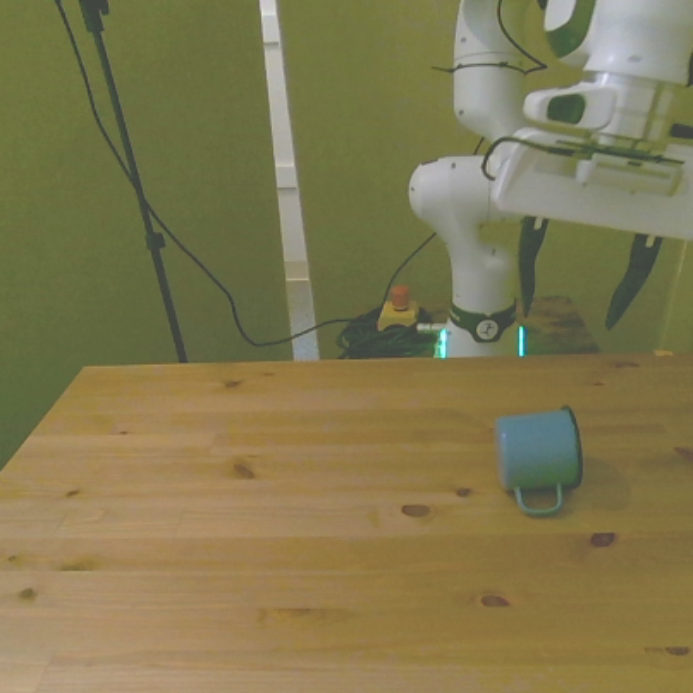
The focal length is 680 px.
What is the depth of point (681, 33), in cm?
53.8
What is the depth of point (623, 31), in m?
0.546
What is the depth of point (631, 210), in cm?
62.1
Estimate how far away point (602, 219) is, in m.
0.626
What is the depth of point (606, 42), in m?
0.560
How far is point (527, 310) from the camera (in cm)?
67.6
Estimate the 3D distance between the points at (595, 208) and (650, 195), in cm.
4.9
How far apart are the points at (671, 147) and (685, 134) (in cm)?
1.8
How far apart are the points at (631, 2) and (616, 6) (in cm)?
1.3
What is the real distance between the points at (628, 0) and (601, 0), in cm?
3.3
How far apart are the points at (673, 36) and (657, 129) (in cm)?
6.9
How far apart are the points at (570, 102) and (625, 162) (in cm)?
7.7
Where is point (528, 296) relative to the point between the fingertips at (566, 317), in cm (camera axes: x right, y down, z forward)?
-4.2, -1.8, -1.9
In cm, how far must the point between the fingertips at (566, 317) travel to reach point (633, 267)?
7.9
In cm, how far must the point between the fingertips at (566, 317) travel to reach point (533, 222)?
10.6
